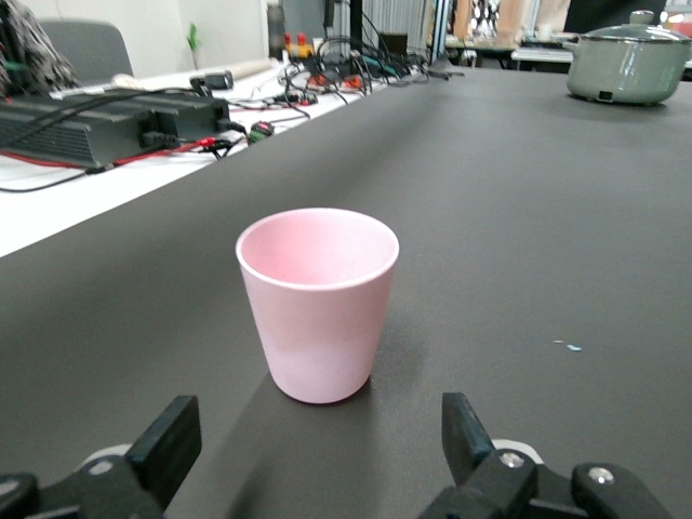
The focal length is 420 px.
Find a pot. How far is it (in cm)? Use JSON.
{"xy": [630, 62], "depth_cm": 94.0}
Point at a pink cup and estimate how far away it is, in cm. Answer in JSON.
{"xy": [316, 265], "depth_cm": 23.4}
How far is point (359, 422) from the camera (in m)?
0.209
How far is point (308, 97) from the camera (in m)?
0.967
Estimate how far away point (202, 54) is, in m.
2.633
